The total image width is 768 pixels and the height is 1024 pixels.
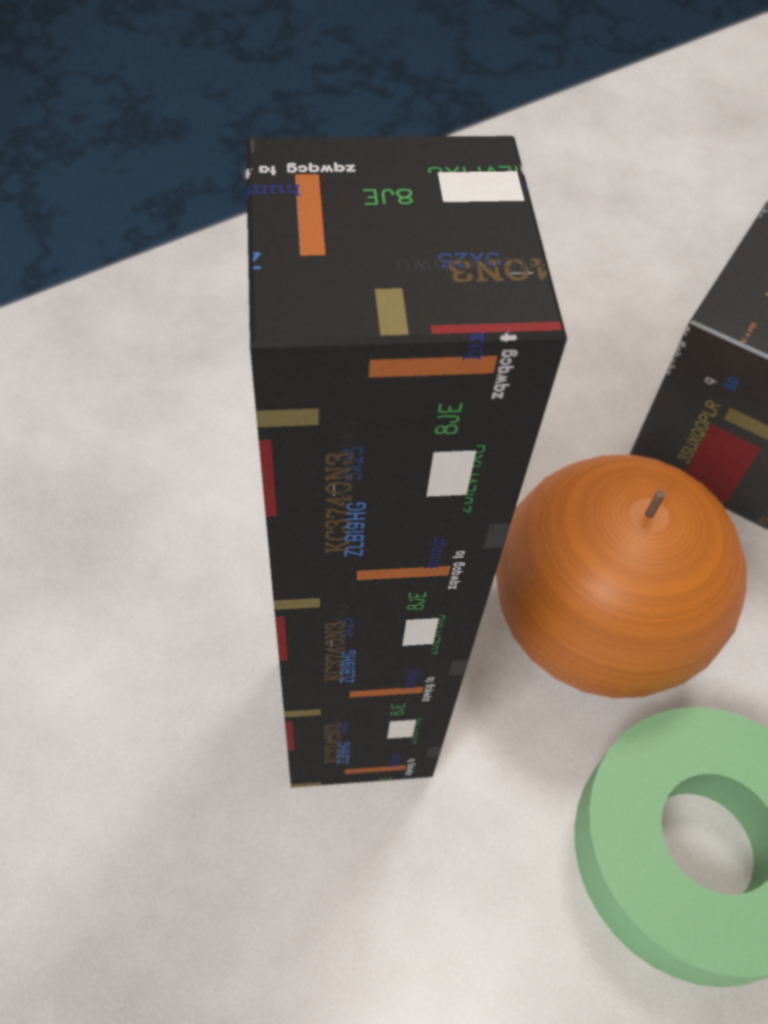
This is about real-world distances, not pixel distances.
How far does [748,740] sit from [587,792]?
1.93 inches

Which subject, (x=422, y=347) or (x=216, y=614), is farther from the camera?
(x=216, y=614)

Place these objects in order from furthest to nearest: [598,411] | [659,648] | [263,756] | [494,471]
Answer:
[598,411], [263,756], [659,648], [494,471]

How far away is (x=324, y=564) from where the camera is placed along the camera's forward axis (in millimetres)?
170

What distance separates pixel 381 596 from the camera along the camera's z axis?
0.183 metres

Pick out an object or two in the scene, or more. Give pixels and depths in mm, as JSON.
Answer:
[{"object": "box", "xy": [390, 425], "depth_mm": 138}]

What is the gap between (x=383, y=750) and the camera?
0.257 meters

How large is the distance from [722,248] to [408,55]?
5.503 feet

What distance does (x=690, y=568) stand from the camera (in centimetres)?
25.2

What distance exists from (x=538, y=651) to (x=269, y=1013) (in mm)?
118

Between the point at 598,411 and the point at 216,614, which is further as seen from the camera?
the point at 598,411

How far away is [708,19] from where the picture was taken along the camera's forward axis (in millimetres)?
2023

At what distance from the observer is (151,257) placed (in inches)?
15.50

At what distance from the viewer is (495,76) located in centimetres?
187.0

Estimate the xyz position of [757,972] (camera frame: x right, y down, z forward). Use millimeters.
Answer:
(94, 115, 240)

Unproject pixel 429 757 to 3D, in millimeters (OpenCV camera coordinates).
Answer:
(13, 68, 265)

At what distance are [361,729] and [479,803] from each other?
5.8cm

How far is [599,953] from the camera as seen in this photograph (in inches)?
10.15
